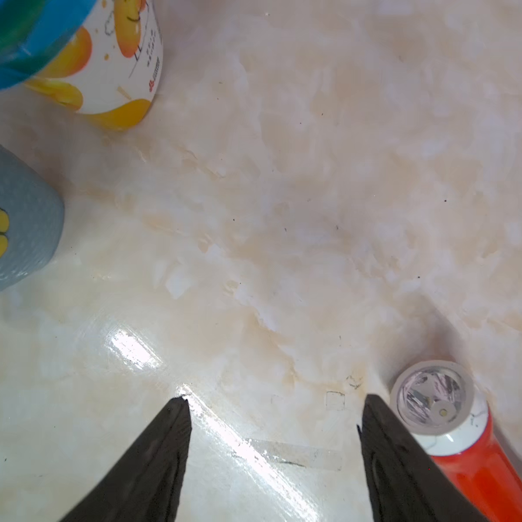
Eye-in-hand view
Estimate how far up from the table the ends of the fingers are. 7.8 centimeters
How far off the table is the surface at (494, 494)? 3.4 centimeters
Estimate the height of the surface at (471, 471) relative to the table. 3.4 centimeters
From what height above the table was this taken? 17.2 centimeters
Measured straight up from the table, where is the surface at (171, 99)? 0.0 centimeters
